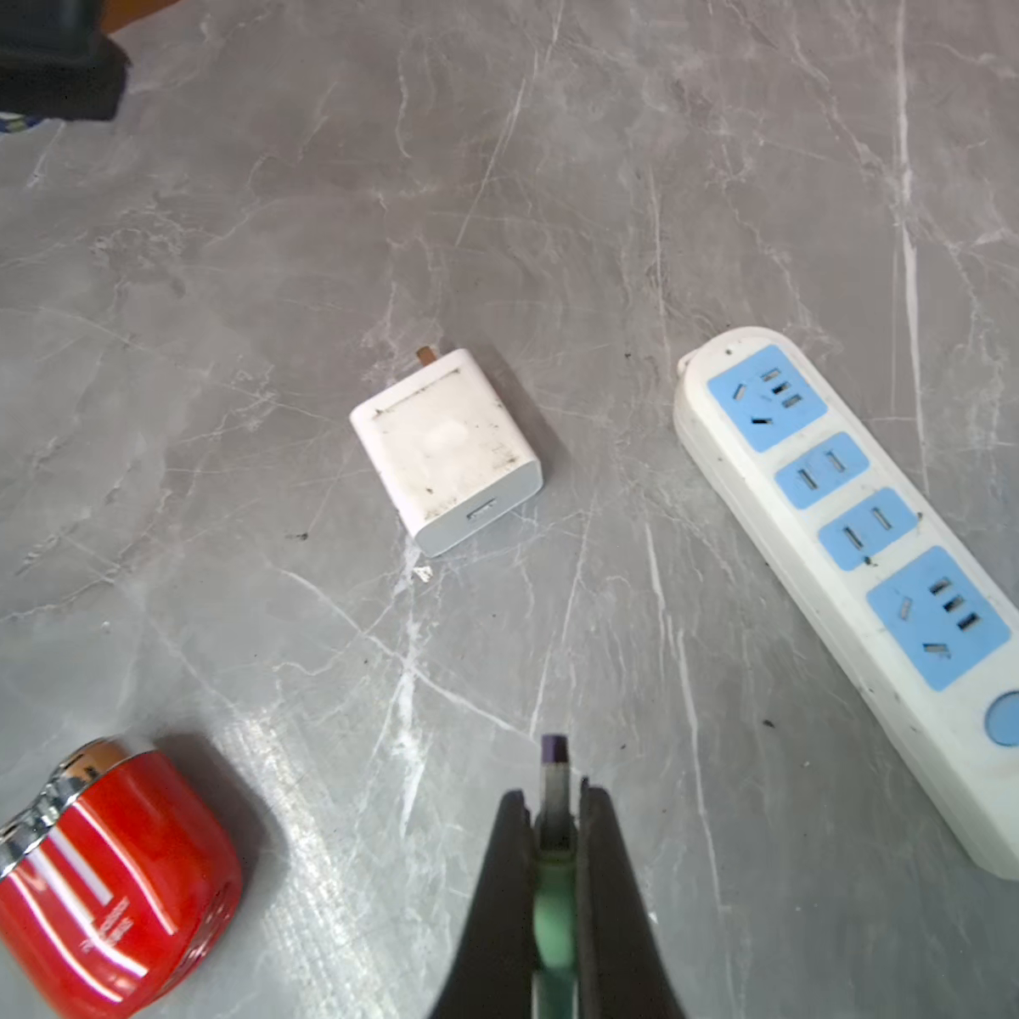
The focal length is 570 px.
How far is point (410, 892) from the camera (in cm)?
18.9
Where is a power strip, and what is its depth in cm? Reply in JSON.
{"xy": [897, 583], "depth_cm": 19.0}
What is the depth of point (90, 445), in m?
0.253
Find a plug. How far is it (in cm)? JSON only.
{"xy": [555, 751], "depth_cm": 9.2}
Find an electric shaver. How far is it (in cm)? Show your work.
Location: (114, 890)
Edge pixels: (38, 795), (187, 976)
Size in the image = √((187 − 38)² + (976 − 795)²) = 234 px
Physical size ≈ 6.8 cm
Depth = focal length × physical size ÷ size in the image = 570 × 6.8 ÷ 234 = 16.6 cm
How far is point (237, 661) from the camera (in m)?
0.218
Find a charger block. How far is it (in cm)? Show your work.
Location: (447, 448)
Edge pixels: (385, 490), (507, 411)
Size in the image = √((507 − 385)² + (490 − 411)²) = 145 px
Physical size ≈ 5.2 cm
Depth = focal length × physical size ÷ size in the image = 570 × 5.2 ÷ 145 = 20.4 cm
